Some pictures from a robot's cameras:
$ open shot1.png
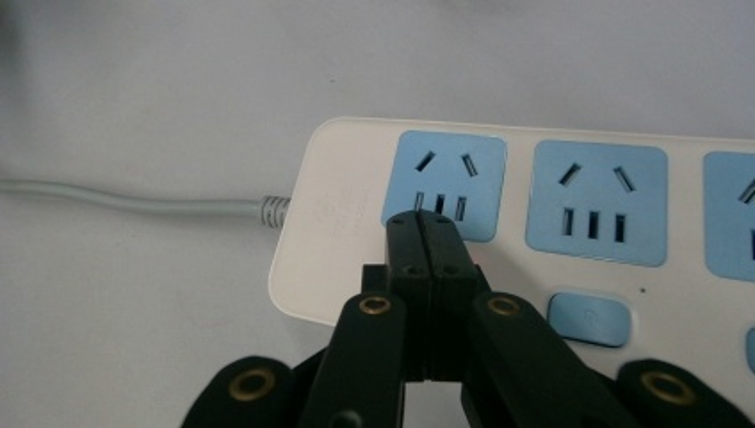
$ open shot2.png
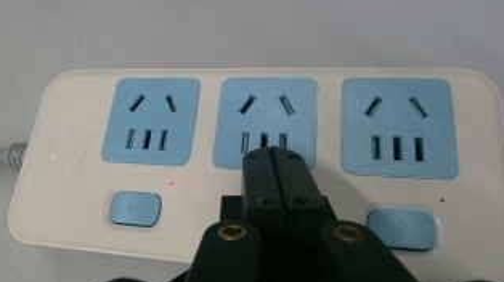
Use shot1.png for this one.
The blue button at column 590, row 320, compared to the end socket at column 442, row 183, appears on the right side in the image.
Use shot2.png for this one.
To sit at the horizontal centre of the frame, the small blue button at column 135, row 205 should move right.
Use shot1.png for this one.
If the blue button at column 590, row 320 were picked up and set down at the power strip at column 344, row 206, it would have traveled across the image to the left.
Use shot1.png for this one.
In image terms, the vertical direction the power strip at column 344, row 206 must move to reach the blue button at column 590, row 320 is down.
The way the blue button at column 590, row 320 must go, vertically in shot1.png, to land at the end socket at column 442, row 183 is up.
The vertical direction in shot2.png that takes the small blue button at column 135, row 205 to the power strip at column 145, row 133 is up.
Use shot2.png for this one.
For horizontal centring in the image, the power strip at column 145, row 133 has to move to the right.
